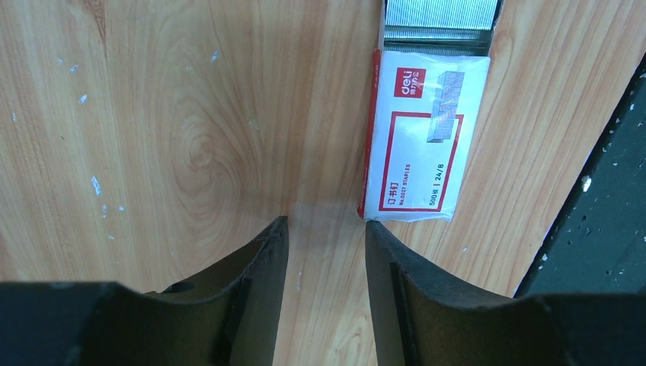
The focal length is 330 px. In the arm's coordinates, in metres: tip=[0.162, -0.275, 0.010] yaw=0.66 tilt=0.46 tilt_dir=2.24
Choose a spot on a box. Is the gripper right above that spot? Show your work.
Box: pixel (415, 146)
Where the gripper would land: (325, 220)
Offset right in the picture ≈ 0.034 m
Offset up in the picture ≈ 0.041 m
Picture right, in the arm's axes = (cos(yaw), sin(yaw)) = (cos(0.66), sin(0.66)) = (0.790, 0.613)
Picture up, in the arm's axes = (-sin(yaw), cos(yaw)) = (-0.613, 0.790)
Move = offset right × picture right + offset up × picture up = 0.034 × (0.790, 0.613) + 0.041 × (-0.613, 0.790) = (0.002, 0.053) m
Target = tip + move = (0.162, -0.275) + (0.002, 0.053) = (0.164, -0.222) m
Distance to move = √(0.002² + 0.053²) = 0.053 m
Lined up (within 0.02 m)? 0.053 ≥ 0.02, so no
